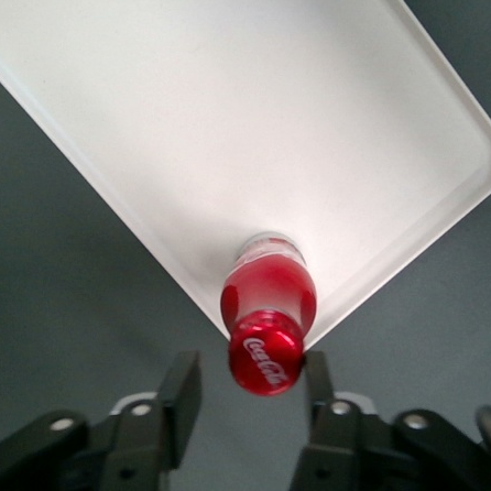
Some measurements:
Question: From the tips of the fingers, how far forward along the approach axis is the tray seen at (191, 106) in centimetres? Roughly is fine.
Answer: ~17 cm

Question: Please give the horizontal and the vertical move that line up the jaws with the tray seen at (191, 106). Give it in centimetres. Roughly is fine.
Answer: 5 cm left, then 12 cm up

